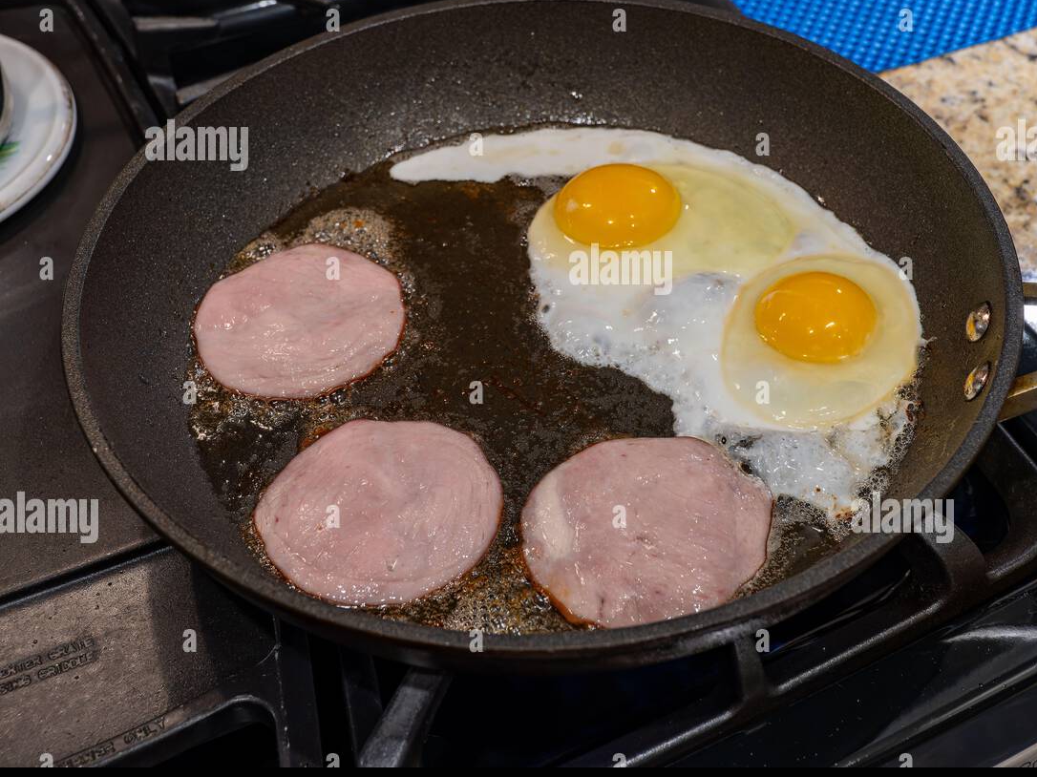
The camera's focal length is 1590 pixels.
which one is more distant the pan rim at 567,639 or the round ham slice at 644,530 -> round ham slice
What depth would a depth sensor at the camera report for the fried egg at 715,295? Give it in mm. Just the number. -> 559
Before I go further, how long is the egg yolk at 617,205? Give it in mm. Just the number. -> 46
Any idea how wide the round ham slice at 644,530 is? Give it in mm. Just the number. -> 77
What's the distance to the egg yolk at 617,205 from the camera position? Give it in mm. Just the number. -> 570
